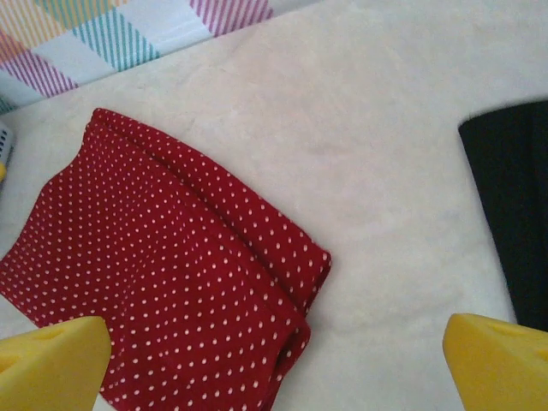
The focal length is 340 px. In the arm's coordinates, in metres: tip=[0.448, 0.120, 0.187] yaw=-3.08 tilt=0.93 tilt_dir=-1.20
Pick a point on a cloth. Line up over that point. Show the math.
Cloth: pixel (143, 237)
Where the gripper would land: (367, 343)
Offset right in the image ≈ -0.216 m
Offset up in the image ≈ 0.105 m
Image right, in the arm's axes = (cos(yaw), sin(yaw)) = (cos(-3.08), sin(-3.08)) = (-0.998, -0.062)
Image up, in the arm's axes = (-sin(yaw), cos(yaw)) = (0.062, -0.998)
Move = offset right · image right + offset up · image up = -0.216 · (-0.998, -0.062) + 0.105 · (0.062, -0.998) = (0.222, -0.091) m
Target = tip + move = (0.448, 0.120) + (0.222, -0.091) = (0.670, 0.029) m
Length of the move = √(0.222² + (-0.091)²) = 0.240 m
Lined up to begin with (within 0.02 m)? 0.240 ≥ 0.02, so no
